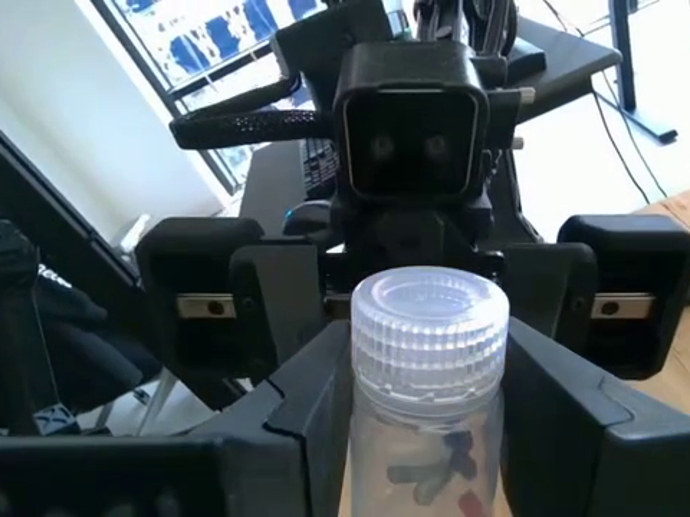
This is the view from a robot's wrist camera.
the surface at column 355, row 200 distance from lens: 0.15 metres.
range to the surface at column 651, row 32: 2.79 metres.
the surface at column 17, row 118 distance from viewpoint: 2.78 metres.
est. distance the surface at column 384, row 170 to the surface at column 521, row 292: 0.06 metres.
the surface at column 52, row 164 observed depth: 2.96 metres.
viewer distance to the surface at column 384, row 170: 0.15 metres.
the surface at column 521, row 292 observed depth: 0.15 metres.
range to the surface at column 588, row 191: 1.95 metres.
